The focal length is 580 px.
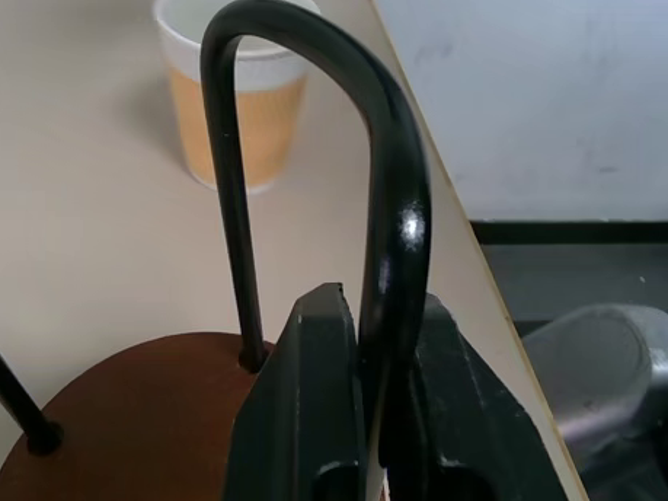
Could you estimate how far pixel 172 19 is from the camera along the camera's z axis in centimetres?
25.1

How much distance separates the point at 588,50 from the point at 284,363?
0.983m

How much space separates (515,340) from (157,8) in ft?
0.711

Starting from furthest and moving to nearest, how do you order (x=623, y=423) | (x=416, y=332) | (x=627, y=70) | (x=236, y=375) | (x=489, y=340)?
(x=627, y=70), (x=623, y=423), (x=489, y=340), (x=236, y=375), (x=416, y=332)

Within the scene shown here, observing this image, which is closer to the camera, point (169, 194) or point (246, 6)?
point (246, 6)

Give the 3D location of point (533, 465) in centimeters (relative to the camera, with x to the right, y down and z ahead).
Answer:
(2.1, 2.3, 6.3)

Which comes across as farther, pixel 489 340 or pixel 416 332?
pixel 489 340

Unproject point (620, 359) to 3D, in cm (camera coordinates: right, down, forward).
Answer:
(19.4, 7.4, 39.9)

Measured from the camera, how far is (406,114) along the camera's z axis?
6.8 centimetres

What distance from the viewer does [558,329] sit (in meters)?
0.438

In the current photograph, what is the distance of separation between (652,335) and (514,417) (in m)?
0.384

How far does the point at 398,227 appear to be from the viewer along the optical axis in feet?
0.212

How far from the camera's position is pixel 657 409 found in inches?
15.28

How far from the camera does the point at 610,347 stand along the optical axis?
406mm

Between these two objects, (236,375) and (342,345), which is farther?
(236,375)

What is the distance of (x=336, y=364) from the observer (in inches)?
2.73

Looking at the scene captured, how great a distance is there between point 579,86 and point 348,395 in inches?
40.09

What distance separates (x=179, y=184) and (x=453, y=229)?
0.474ft

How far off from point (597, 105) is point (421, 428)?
41.82 inches

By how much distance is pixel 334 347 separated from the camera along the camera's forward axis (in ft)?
0.237

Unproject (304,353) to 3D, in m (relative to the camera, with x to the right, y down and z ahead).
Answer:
(-0.004, 0.013, 0.071)

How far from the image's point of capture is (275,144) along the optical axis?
0.284m

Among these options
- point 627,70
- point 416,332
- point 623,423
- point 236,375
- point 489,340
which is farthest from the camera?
point 627,70
